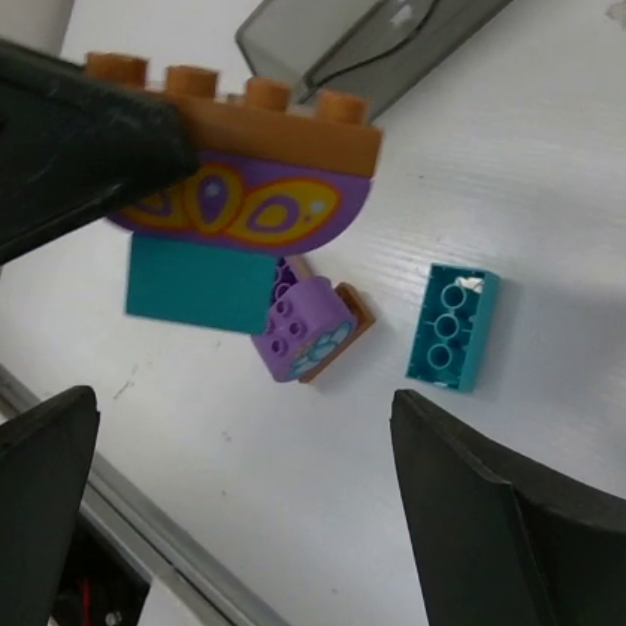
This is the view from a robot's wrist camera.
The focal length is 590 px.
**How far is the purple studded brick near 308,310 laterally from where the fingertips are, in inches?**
1.2 right

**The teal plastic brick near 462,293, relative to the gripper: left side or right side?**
right

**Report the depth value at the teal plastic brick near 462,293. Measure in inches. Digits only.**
12.1

